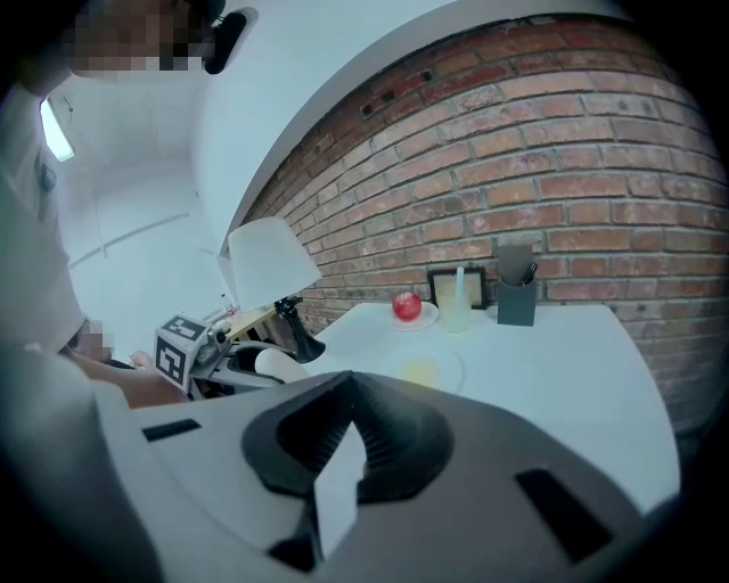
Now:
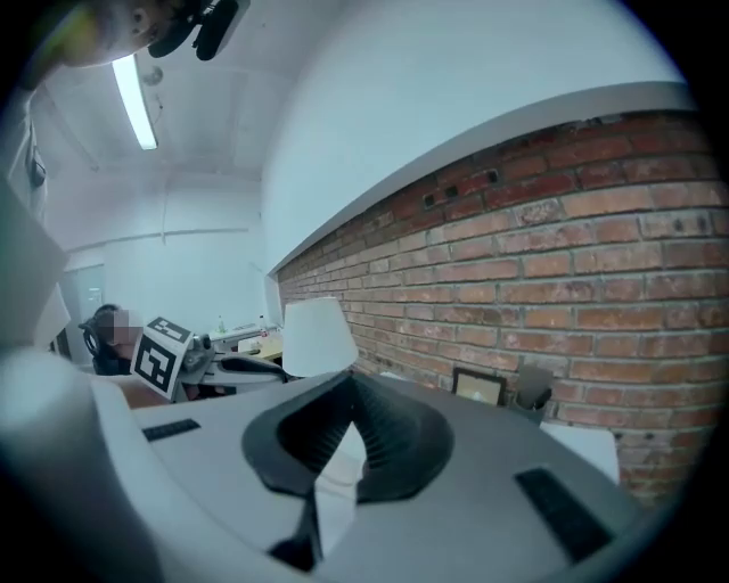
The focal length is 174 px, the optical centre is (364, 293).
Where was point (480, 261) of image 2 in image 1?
[428, 155]
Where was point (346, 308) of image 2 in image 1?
[311, 248]
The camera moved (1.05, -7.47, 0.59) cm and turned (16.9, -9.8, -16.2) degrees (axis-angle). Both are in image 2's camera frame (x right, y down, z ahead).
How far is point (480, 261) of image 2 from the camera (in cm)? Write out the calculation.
Same point in image 1: (428, 155)
Lens distortion: too large to triangulate
Depth by eye ≈ 32.5 cm
